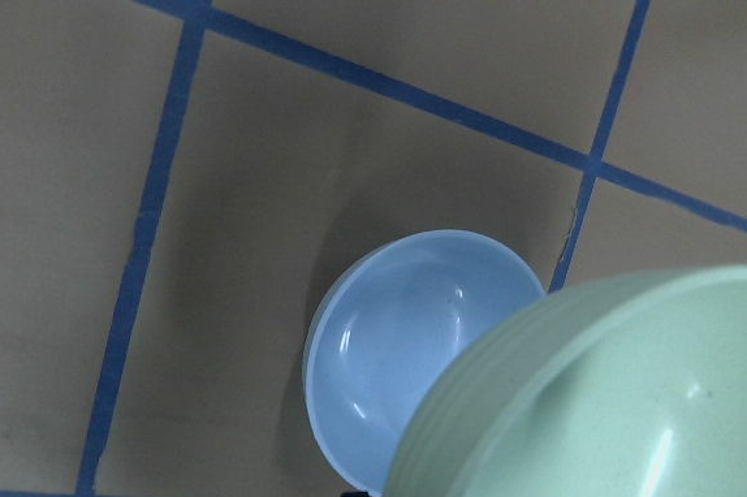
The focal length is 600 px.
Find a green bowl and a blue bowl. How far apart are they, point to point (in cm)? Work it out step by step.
Green bowl: pixel (591, 456), depth ≈ 16.6 cm
Blue bowl: pixel (402, 364), depth ≈ 33.4 cm
Offset across the image ≈ 3.4 cm
Depth offset = 33.4 - 16.6 = 16.8 cm
Distance = √(offset across the image² + depth offset²) = √(3.4² + 16.8²) = 17.1 cm
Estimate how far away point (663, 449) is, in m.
0.167
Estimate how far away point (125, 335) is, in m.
0.292
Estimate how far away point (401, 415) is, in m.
0.337
